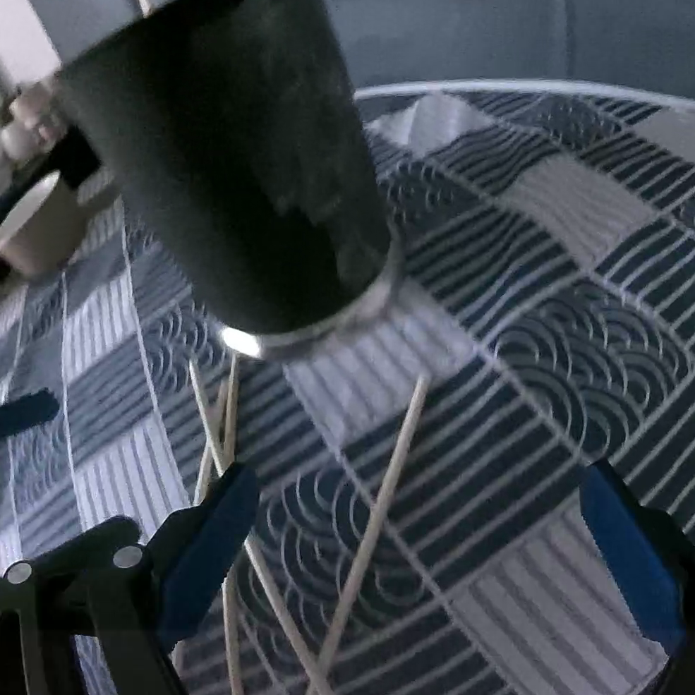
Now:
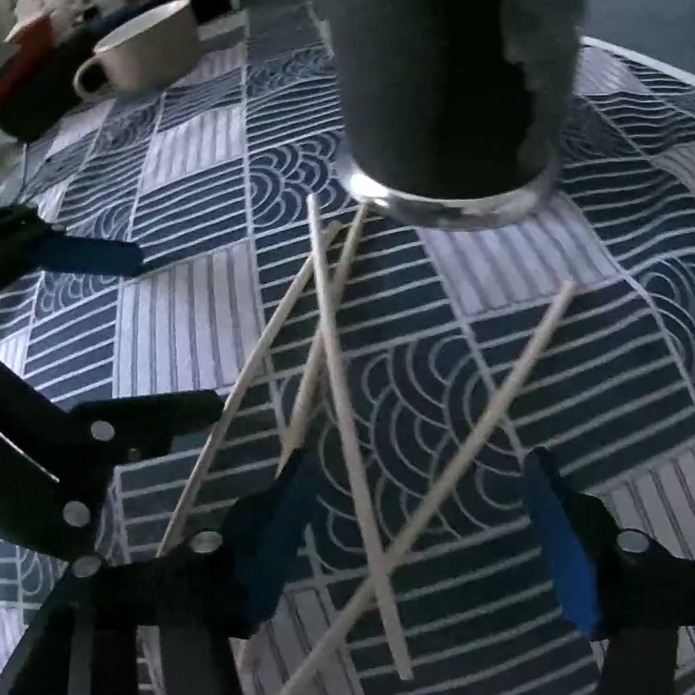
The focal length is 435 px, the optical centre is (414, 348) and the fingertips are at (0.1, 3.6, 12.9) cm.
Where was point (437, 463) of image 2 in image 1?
[340, 576]
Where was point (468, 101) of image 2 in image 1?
[269, 257]
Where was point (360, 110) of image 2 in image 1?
[196, 284]
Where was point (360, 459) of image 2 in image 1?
[276, 588]
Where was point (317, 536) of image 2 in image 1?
[267, 654]
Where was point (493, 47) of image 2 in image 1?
[266, 206]
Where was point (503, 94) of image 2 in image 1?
[295, 239]
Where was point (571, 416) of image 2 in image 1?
[449, 505]
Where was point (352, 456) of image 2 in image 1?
[269, 586]
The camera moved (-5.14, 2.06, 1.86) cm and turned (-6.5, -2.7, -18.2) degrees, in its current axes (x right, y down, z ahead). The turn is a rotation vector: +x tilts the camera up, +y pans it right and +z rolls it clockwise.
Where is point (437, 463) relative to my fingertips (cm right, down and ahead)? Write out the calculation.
Match in image 1: (340, 576)
Lens distortion: too large to triangulate
Estimated depth ≈ 13.8 cm
Right of the camera = (x - centre x) * depth / focal length = (437 - 414) * 13.8 / 435 = 0.7 cm
Down from the camera = (y - centre y) * depth / focal length = (463 - 348) * 13.8 / 435 = 3.6 cm
From the fingertips = (right, down, depth) - fingertips = (0.7, 3.6, 13.8) - (0.1, 3.6, 12.9) = (0.6, 0.0, 0.9) cm
Between the fingers? maybe
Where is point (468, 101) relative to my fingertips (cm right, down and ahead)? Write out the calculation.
Match in image 1: (269, 257)
Lens distortion: too large to triangulate
Estimated depth ≈ 13.7 cm
Right of the camera ≈ 2.0 cm
Down from the camera ≈ -8.9 cm
From the fingertips = (right, down, depth) - fingertips = (2.0, -8.9, 13.7) - (0.1, 3.6, 12.9) = (1.9, -12.5, 0.8) cm
Between the fingers? no
